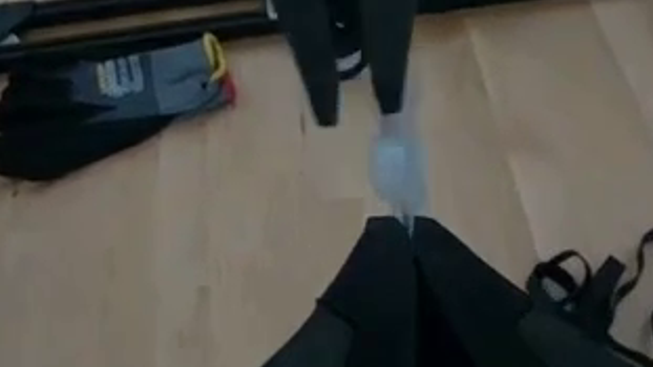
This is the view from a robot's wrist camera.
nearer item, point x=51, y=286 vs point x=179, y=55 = point x=51, y=286
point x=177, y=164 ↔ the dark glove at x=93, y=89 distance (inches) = 4.4
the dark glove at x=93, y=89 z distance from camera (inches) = 24.8
